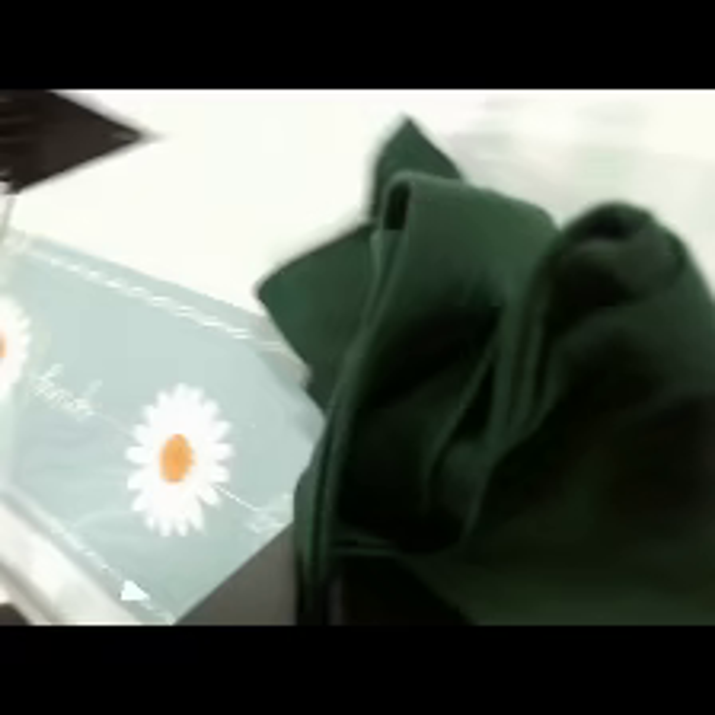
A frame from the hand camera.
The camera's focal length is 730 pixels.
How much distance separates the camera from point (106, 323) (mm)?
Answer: 679 millimetres.
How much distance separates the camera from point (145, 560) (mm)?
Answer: 595 millimetres.
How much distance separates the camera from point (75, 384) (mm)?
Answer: 692 millimetres.
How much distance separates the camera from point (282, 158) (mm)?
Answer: 577 millimetres.
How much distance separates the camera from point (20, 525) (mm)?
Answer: 706 millimetres.
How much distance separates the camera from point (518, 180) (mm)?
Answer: 447 millimetres.
